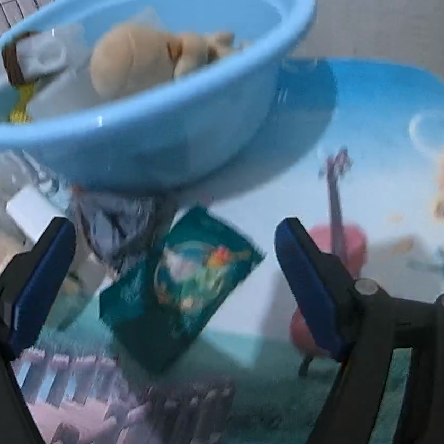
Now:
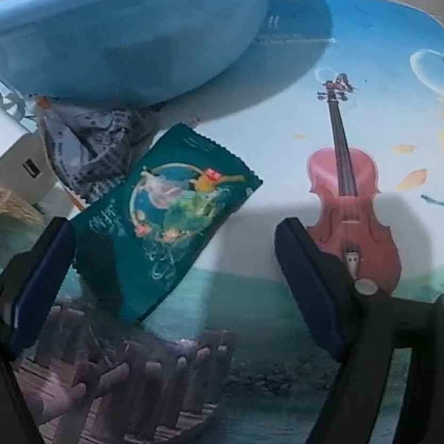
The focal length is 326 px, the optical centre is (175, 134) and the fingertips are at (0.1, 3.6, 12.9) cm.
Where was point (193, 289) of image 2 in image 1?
[204, 346]
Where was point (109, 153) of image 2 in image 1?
[136, 234]
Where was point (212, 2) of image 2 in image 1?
[225, 107]
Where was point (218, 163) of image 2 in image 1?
[227, 242]
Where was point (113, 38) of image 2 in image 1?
[140, 145]
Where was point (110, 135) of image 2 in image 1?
[137, 219]
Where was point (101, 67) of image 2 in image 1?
[128, 164]
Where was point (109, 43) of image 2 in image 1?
[137, 149]
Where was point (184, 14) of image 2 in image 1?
[199, 122]
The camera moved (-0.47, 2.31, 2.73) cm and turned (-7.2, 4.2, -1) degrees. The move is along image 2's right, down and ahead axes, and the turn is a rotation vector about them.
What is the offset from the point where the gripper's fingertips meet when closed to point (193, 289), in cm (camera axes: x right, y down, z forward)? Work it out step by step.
In image 1: (204, 346)
Lens distortion: too large to triangulate
Estimated depth ≈ 11.5 cm
Right of the camera ≈ 0.7 cm
Down from the camera ≈ 6.0 cm
Offset = (right, down, depth) - fingertips = (0.7, 6.0, 11.5) - (0.1, 3.6, 12.9) = (0.6, 2.4, -1.4) cm
Would closing now pinch that exact spot? no
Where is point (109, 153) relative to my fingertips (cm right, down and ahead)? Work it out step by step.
In image 1: (136, 234)
Lens distortion: too large to triangulate
Estimated depth ≈ 13.9 cm
Right of the camera = (x - centre x) × depth / focal length = (109 - 175) × 13.9 / 326 = -2.8 cm
Down from the camera = (y - centre y) × depth / focal length = (153 - 134) × 13.9 / 326 = 0.8 cm
Offset = (right, down, depth) - fingertips = (-2.8, 0.8, 13.9) - (0.1, 3.6, 12.9) = (-2.9, -2.8, 1.0) cm
Would closing now pinch that exact spot? no
